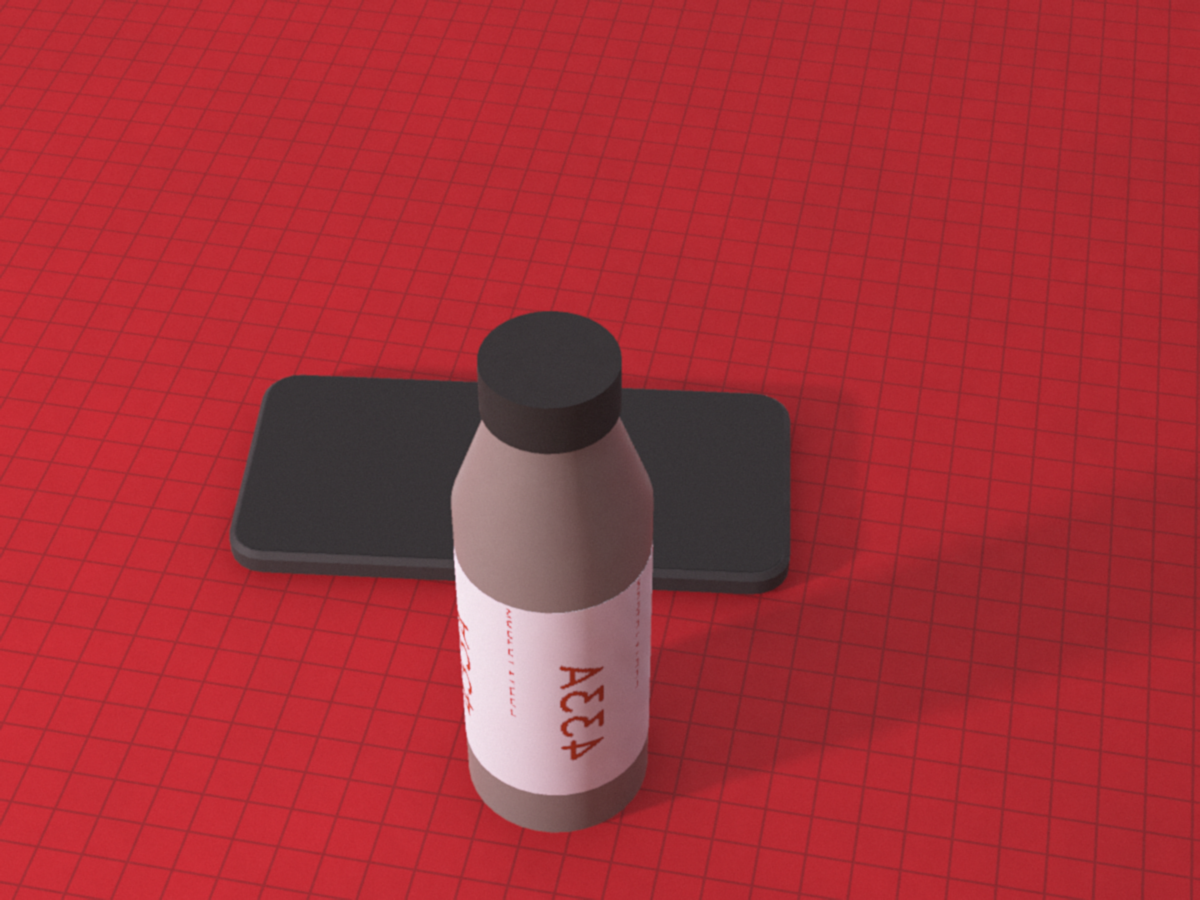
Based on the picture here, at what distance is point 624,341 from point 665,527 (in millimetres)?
86

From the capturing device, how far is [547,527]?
0.465 m

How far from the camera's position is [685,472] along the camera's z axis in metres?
0.611

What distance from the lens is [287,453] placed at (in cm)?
61.7

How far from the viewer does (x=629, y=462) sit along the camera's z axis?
0.473 meters

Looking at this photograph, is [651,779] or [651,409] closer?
[651,779]

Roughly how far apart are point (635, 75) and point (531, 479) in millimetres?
329

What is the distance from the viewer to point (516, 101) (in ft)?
2.459

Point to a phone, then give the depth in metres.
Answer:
(409,444), 0.619 metres

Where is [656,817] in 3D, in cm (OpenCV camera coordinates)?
(1.4, 8.9, 53.8)

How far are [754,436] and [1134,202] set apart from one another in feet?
0.568

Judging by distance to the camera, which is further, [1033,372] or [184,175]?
[184,175]

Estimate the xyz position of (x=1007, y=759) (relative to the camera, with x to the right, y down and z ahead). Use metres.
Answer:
(0.101, 0.077, 0.551)

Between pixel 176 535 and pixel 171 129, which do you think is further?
pixel 171 129

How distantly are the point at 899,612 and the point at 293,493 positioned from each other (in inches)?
6.57

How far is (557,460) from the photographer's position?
459mm

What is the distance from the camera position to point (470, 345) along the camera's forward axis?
0.661 m

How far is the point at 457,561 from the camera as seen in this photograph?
490 mm
